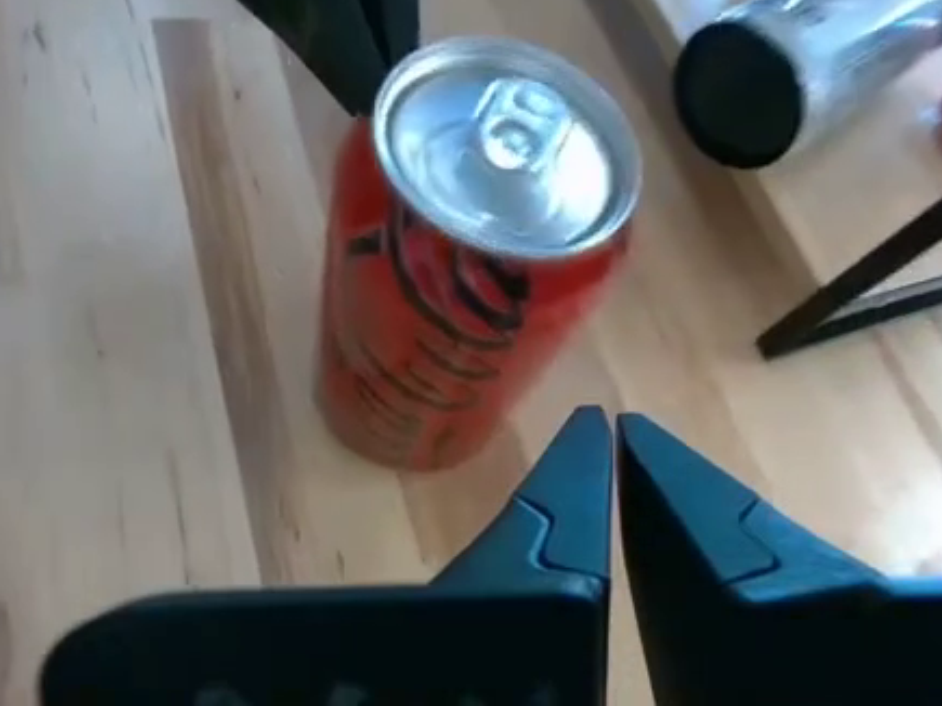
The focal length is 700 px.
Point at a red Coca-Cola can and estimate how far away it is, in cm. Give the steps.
Pixel: (488, 163)
Opposite edges: (337, 174), (571, 330)
Span in pixels = √((571 - 337)² + (330 - 174)²) = 281 px
Real span ≈ 5.8 cm
Depth = focal length × real span / span in pixels = 700 × 5.8 / 281 = 14.4 cm
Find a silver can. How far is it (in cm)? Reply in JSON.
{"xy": [780, 68], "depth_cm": 23.6}
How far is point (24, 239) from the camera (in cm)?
21.9
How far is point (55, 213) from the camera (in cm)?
22.7
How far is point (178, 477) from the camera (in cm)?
20.2
